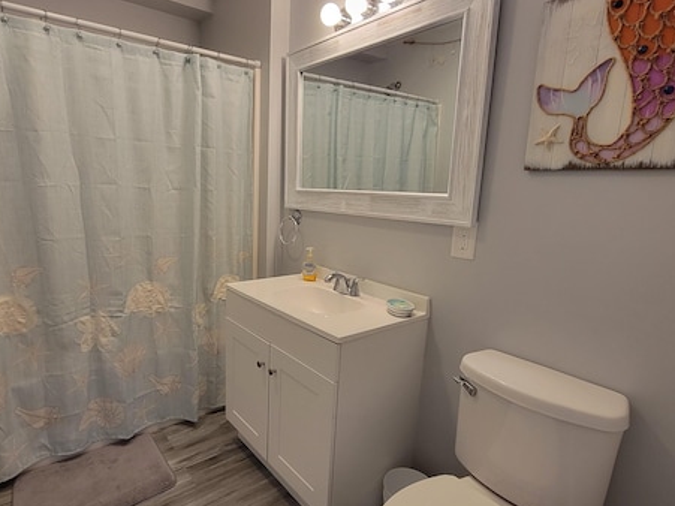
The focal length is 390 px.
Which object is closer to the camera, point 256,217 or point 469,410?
point 469,410

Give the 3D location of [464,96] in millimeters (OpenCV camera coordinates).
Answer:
(417, -522, 1366)

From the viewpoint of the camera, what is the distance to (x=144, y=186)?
1.78m

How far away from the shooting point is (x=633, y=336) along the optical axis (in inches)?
44.7

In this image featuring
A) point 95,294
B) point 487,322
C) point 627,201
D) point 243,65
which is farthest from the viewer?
point 243,65

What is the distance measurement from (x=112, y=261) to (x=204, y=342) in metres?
0.67

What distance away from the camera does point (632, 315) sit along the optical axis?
1.13m

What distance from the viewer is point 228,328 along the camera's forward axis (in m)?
1.85

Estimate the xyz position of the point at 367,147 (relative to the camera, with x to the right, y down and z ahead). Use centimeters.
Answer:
(13, -48, 181)

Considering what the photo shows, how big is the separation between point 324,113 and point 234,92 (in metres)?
0.49

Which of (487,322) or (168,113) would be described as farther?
(168,113)

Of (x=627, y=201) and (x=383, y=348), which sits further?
(x=383, y=348)

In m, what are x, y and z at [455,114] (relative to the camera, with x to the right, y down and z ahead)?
(0.40, -0.48, 1.40)

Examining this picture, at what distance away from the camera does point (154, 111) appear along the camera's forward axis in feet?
5.77

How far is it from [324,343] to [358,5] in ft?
4.46

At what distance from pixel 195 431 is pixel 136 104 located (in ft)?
5.50

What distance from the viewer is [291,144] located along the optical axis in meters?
2.09

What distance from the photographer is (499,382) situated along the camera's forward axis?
118cm

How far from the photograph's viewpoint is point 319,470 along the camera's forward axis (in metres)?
1.41

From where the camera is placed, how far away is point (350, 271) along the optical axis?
1883 millimetres

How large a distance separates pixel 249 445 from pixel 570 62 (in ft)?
6.33

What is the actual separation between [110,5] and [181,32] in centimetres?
43

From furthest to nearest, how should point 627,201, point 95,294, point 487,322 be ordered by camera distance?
point 95,294 > point 487,322 > point 627,201
